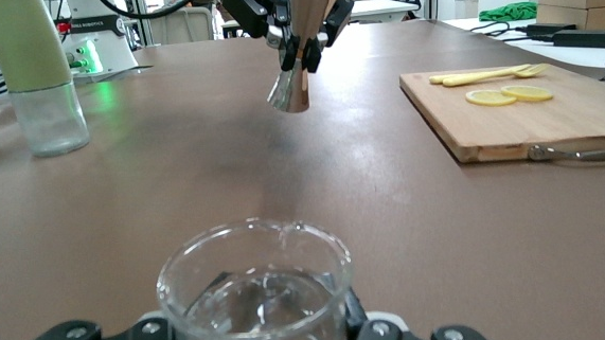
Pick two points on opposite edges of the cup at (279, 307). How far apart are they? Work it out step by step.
Physical size ≈ 5.7 cm
Edges: (161, 307), (344, 307)
Size in the image = 344 − 161 = 183 px
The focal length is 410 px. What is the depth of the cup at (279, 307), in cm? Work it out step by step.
Distance from the camera = focal length × physical size ÷ size in the image = 410 × 5.7 ÷ 183 = 12.8 cm
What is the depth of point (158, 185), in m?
0.390
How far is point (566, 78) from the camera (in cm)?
55.7
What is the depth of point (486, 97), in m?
0.490
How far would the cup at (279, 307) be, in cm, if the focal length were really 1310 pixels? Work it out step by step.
Distance from the camera = focal length × physical size ÷ size in the image = 1310 × 5.7 ÷ 183 = 40.8 cm
